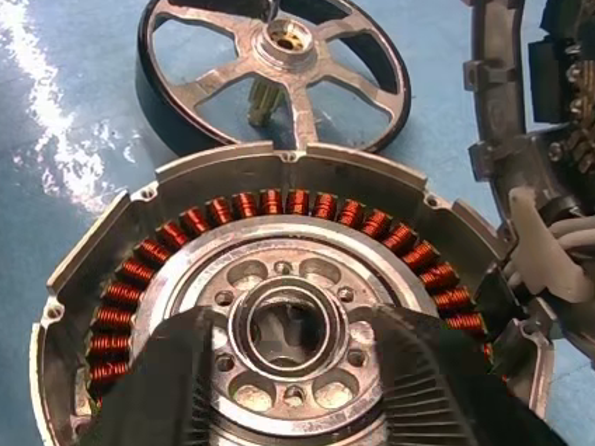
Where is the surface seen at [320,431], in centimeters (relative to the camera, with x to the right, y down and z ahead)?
(0.4, 3.5, 9.2)

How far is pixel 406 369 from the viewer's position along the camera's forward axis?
3.27 inches

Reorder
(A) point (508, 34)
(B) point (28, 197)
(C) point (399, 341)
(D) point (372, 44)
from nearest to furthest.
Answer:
1. (C) point (399, 341)
2. (A) point (508, 34)
3. (B) point (28, 197)
4. (D) point (372, 44)

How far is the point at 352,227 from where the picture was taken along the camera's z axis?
12.9 centimetres

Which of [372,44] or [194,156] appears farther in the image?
[372,44]

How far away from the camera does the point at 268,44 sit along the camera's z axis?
16.4 centimetres

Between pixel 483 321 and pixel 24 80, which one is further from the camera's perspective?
pixel 24 80

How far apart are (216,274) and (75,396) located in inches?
1.44

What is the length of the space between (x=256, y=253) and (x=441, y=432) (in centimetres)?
5.8

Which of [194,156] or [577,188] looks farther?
[194,156]

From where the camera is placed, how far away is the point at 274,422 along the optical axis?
9.2cm

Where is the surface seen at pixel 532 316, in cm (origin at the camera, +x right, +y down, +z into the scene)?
(4.3, 1.7, 10.7)

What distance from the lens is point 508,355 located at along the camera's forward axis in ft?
0.368

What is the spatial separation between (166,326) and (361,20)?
140 mm

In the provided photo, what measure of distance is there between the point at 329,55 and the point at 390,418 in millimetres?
121

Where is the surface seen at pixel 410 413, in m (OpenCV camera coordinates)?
(0.016, 0.027, 0.080)

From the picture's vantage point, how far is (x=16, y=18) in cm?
23.0

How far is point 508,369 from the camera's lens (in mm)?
113

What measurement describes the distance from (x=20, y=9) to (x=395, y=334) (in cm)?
22.7

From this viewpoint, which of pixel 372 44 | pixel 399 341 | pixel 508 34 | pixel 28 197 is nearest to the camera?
pixel 399 341

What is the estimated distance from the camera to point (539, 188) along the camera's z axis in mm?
105

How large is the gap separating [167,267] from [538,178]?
72 mm

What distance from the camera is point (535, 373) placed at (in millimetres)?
103
